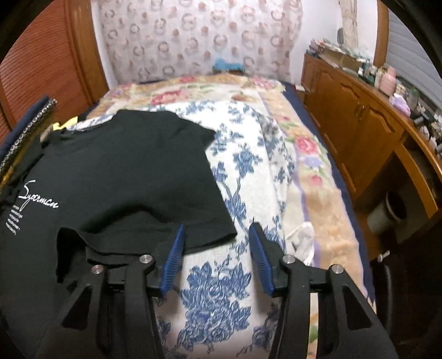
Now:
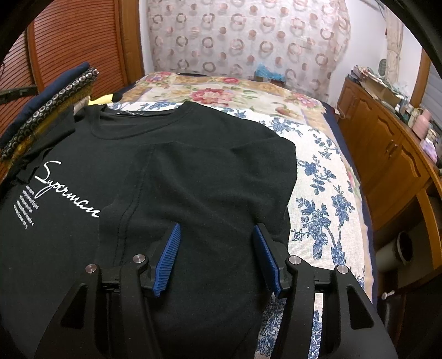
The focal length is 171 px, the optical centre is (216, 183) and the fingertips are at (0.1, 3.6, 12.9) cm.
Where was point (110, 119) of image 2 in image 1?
[68, 139]
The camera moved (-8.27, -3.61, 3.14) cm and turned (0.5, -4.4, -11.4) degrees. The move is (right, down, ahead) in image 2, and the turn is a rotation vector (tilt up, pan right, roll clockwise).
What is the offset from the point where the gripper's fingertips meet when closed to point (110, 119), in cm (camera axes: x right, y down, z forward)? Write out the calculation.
Same point in image 1: (68, 139)
Lens distortion: too large to triangulate
Depth ~ 23.4 cm
Right of the camera ~ -17.8 cm
Down from the camera ~ -10.7 cm
From the fingertips = (right, down, depth) - fingertips = (-17.8, -10.7, 23.4) - (0.1, 3.6, 12.9) = (-17.9, -14.3, 10.5) cm
Would the fingertips close on that exact spot? no
